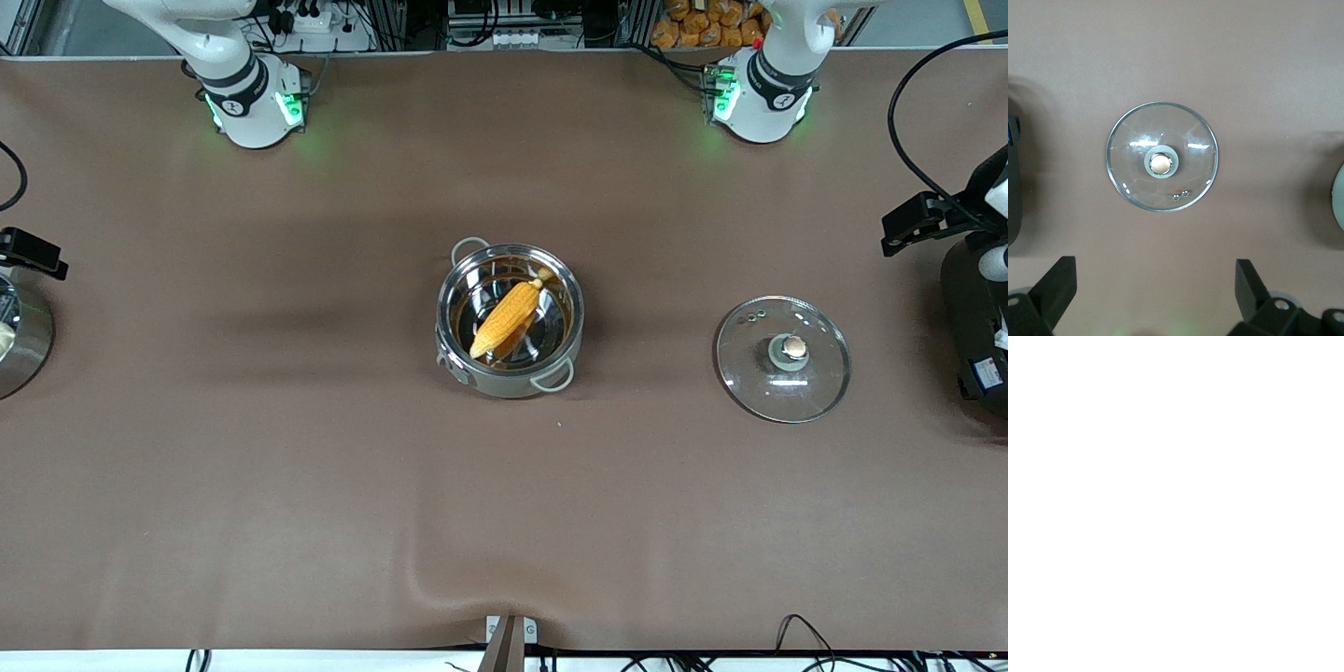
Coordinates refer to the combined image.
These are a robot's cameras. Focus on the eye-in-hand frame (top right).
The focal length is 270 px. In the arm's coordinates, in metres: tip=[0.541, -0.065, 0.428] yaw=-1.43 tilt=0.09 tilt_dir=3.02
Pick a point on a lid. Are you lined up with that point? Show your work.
Lid: pixel (1132, 164)
Where the gripper would land: (1172, 168)
Gap right in the image ≈ -0.088 m
Gap up in the image ≈ 0.002 m
Image right, in the arm's axes = (cos(yaw), sin(yaw)) = (cos(-1.43), sin(-1.43)) = (0.140, -0.990)
Image up, in the arm's axes = (-sin(yaw), cos(yaw)) = (0.990, 0.140)
Move = gap right · image right + gap up · image up = -0.088 · (0.140, -0.990) + 0.002 · (0.990, 0.140) = (-0.010, 0.087) m
Goal = tip + move = (0.541, -0.065) + (-0.010, 0.087) = (0.531, 0.022) m
Distance to move = √((-0.010)² + 0.087²) = 0.088 m
Lined up (within 0.02 m)? 0.088 ≥ 0.02, so no
